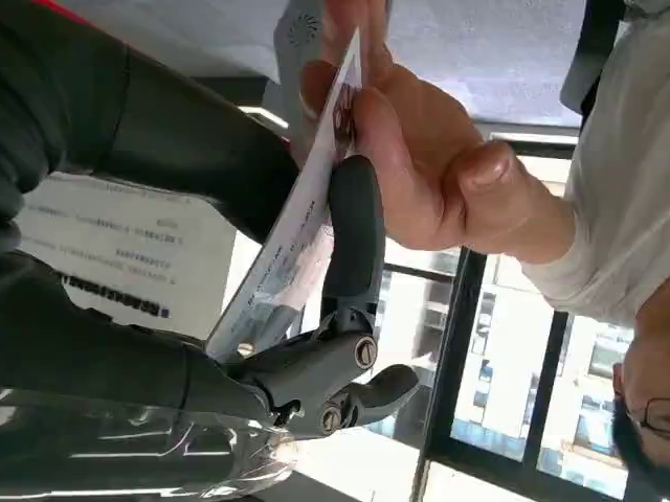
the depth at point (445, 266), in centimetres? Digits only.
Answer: 331.9
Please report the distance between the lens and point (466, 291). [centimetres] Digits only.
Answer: 310.5
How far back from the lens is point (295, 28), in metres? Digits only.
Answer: 1.225
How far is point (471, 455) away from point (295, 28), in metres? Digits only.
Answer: 2.795
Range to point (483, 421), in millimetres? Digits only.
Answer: 2996
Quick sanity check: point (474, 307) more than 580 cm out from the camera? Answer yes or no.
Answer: No.
